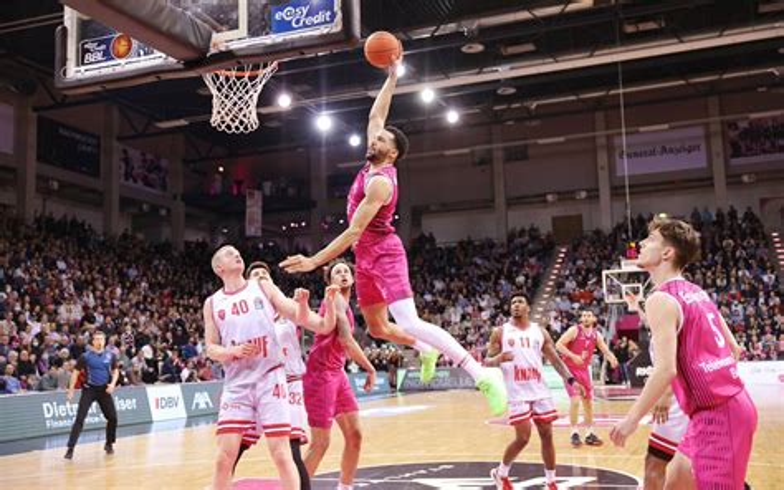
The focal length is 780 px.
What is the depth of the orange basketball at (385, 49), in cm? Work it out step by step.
Opposite edges: (363, 49), (402, 49)
Real size ≈ 27.6 cm
Size in pixels = 402 − 363 = 39 px
Depth = focal length × real size ÷ size in pixels = 780 × 27.6 ÷ 39 = 552.0 cm
